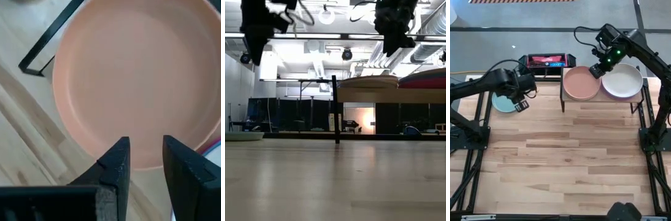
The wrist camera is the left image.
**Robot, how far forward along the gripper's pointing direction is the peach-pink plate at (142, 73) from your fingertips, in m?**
0.133

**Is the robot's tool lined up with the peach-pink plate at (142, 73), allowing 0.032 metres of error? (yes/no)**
Yes

